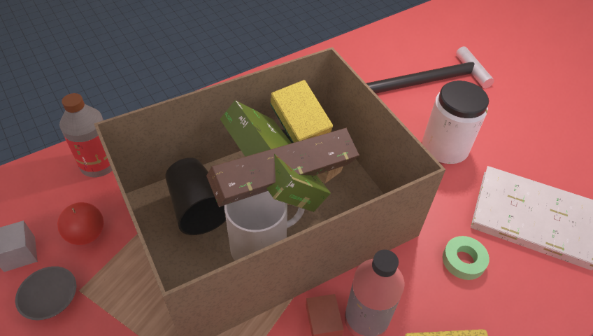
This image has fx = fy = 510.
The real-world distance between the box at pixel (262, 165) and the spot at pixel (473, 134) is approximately 40.0 cm.
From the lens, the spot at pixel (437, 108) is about 85.5 cm away.
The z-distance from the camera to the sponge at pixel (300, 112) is 78.2 cm.
